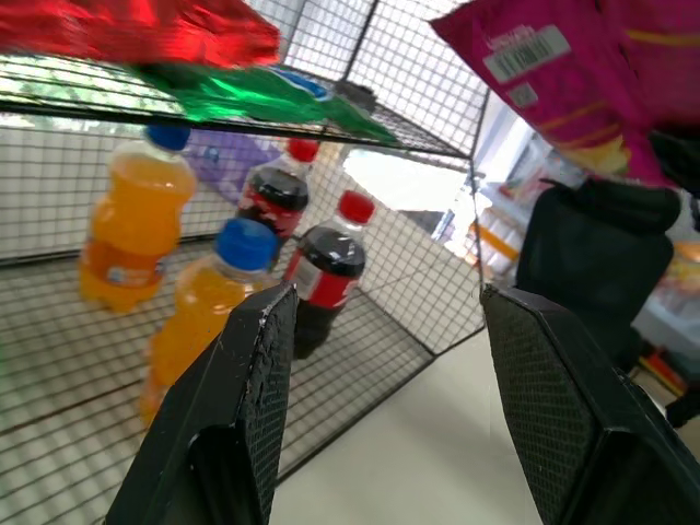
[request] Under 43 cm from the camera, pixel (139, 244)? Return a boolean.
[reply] True
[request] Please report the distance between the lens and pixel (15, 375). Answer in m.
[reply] 0.265 m.
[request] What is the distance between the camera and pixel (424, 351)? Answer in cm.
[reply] 47.8 cm.
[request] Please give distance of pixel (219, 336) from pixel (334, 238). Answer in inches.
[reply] 10.4 in.
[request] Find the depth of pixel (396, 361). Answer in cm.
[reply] 44.3 cm.
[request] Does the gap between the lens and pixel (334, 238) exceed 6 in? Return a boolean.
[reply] True
